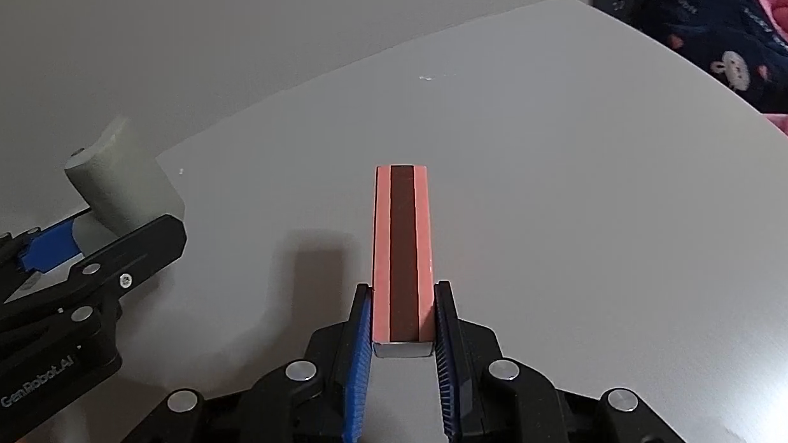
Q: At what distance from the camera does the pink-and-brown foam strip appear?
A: 0.123m
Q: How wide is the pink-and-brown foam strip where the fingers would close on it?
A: 0.018m
